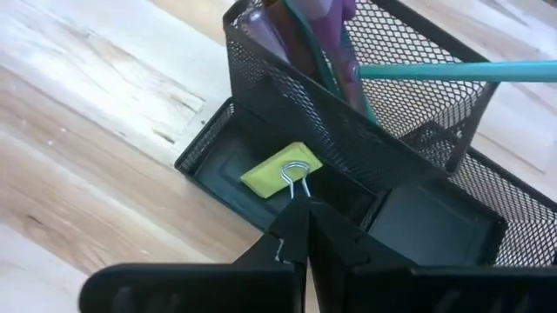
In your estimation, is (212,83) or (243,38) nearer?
(243,38)

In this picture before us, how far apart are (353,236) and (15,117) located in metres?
0.23

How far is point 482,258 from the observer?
0.647 feet

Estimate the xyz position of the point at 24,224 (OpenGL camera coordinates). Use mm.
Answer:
(-153, -40, -168)

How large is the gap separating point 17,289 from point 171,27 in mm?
193

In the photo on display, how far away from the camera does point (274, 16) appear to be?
119 mm

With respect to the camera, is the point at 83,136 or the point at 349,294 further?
the point at 83,136

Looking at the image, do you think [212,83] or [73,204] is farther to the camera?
[212,83]

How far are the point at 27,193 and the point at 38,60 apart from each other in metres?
0.09

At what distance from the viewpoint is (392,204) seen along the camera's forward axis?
19.9cm

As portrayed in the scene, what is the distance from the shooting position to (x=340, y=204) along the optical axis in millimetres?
192

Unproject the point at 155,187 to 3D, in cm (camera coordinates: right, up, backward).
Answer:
(-8.1, -1.9, -18.3)

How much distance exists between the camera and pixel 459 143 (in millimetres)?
110

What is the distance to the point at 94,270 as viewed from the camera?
0.17 m

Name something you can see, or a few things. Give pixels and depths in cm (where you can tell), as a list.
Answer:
- yellow clip [278,171]: 17.4 cm
- black mesh organizer [260,143]

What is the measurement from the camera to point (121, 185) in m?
0.18

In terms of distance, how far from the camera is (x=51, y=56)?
0.19 m

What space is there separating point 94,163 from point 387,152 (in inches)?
6.98
